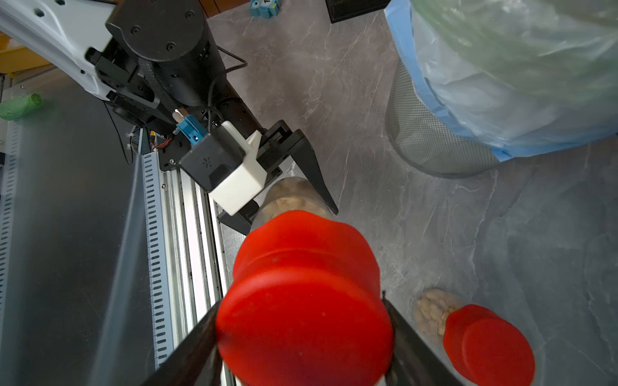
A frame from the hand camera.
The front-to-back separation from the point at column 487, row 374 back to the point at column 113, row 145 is 30.0 centimetres.
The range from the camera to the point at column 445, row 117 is 23.2 centimetres.
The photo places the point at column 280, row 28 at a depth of 51.5 centimetres.
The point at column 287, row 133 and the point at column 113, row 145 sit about 52.7 centimetres from each other.
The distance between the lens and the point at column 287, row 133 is 20.8 centimetres.
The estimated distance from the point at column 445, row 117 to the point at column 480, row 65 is 7.5 centimetres.
